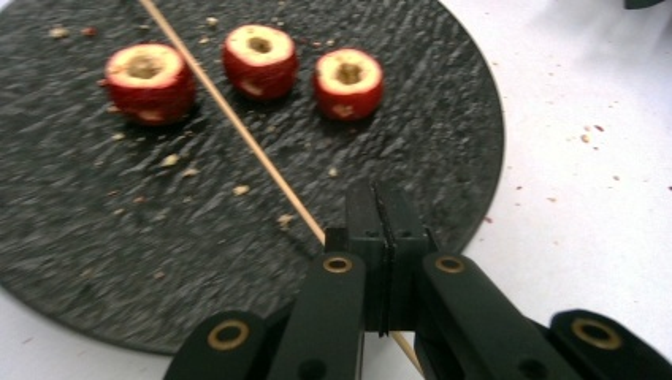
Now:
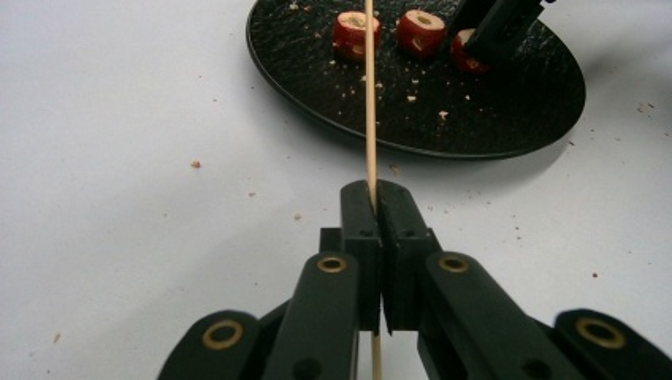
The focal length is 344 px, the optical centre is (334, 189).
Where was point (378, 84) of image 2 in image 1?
[189, 169]
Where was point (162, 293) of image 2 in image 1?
out of view
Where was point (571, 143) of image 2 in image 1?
[485, 216]
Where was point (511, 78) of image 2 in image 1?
[402, 121]
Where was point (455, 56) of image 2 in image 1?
[319, 98]
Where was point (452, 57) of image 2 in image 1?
[316, 97]
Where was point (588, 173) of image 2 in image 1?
[504, 270]
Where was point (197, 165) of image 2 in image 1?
out of view
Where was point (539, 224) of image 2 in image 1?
out of view
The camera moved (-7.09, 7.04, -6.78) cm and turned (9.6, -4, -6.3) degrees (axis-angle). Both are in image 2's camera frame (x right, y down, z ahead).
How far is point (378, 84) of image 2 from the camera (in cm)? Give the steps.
Same point in image 1: (189, 169)
Lens distortion: small
Corrected for the turn = (189, 169) rotated by (-9.6, 4, 6.3) degrees = (216, 212)
Disparity in x = 216 - 378 = -162 px
Pixels from centre = 216 - 334 = -118 px
Depth = (focal length · move right - pixels from centre · move ahead) / disparity = (344 · (-7.09) - (-118) · (-6.78)) / (-162) = (-2438.96 - 800.04) / (-162) = -3239 / (-162) = 20.0 cm
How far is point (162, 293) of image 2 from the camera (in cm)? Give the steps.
Same point in image 1: out of view, so can't triangulate
Estimated depth ≈ 12.6 cm
